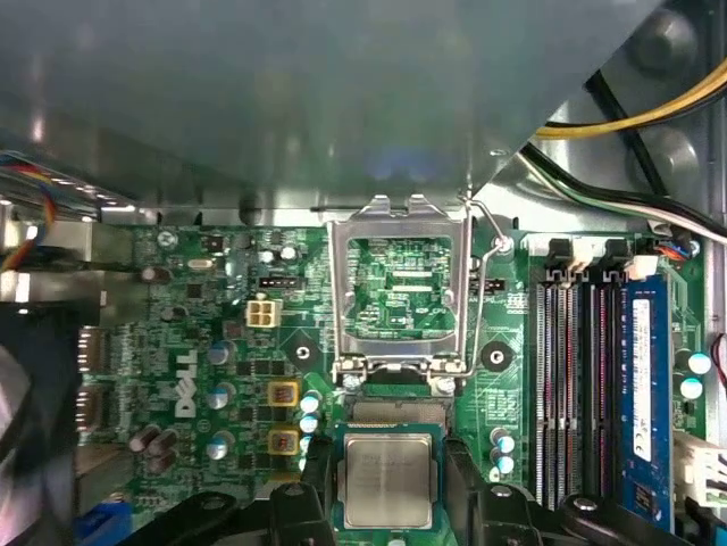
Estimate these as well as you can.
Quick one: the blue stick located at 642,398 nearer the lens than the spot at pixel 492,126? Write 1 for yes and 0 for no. 0
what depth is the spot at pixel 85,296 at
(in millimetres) 150
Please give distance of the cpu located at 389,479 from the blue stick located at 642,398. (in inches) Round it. 4
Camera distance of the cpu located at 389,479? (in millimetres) 150
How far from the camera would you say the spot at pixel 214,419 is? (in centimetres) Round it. 18
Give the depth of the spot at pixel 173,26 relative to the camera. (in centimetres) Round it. 6
